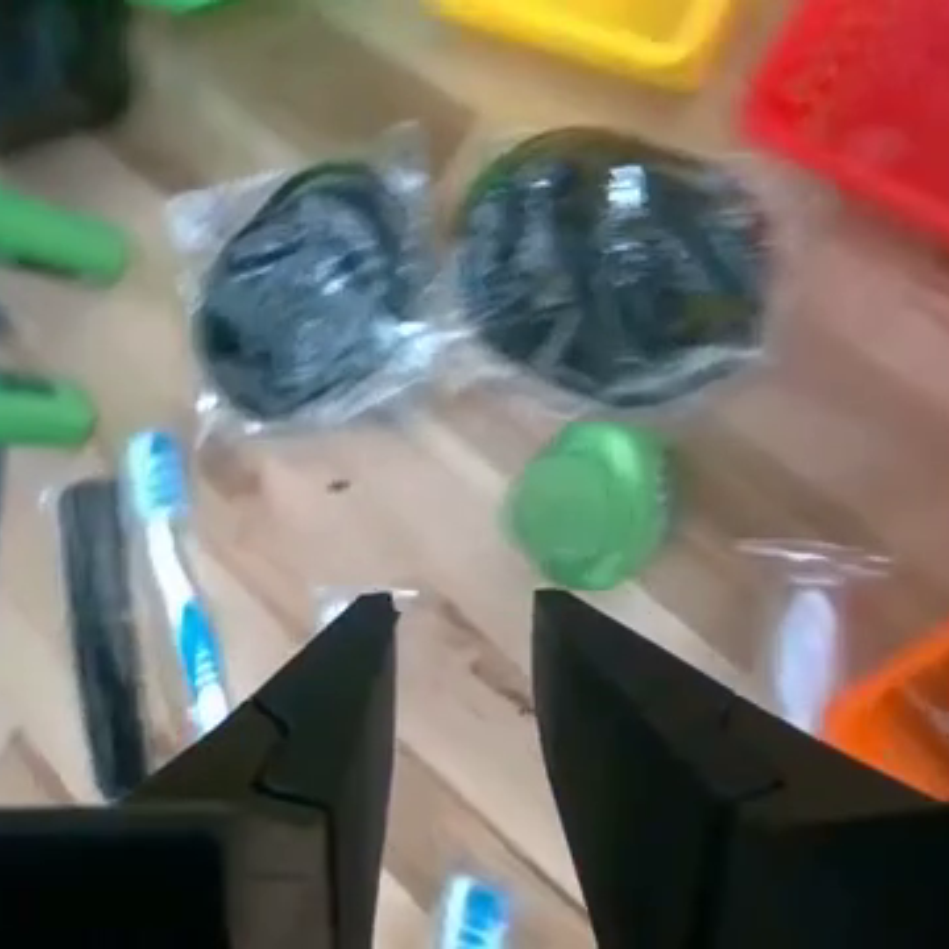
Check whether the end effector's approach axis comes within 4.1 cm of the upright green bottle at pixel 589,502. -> yes
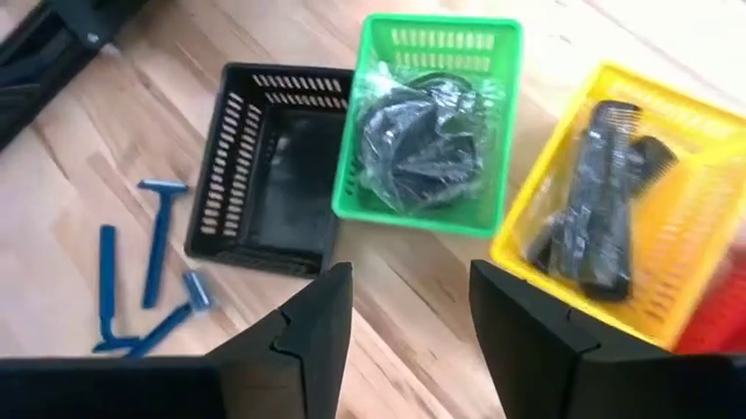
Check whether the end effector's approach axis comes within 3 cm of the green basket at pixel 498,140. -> no
